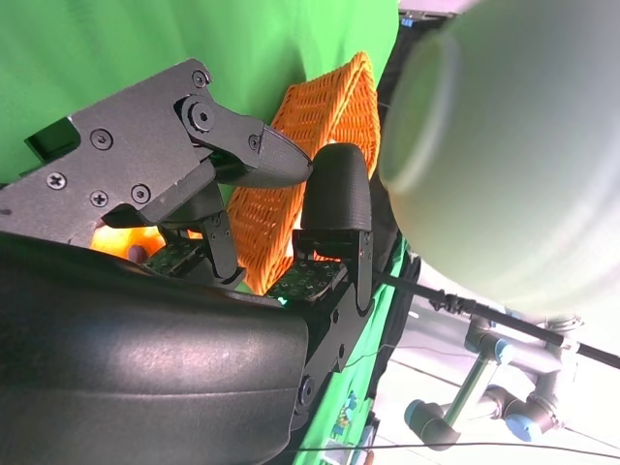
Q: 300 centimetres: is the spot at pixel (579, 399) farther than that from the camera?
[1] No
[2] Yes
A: [1]
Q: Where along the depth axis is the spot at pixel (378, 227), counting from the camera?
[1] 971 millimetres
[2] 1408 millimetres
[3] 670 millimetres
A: [1]
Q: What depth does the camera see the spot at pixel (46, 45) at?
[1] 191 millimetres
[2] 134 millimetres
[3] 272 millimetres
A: [1]
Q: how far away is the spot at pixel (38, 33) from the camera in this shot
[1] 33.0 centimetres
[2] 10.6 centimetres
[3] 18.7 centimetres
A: [3]
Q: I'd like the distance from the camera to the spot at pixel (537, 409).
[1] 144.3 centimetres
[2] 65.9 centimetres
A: [1]
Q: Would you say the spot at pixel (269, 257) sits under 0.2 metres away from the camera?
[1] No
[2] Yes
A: [1]
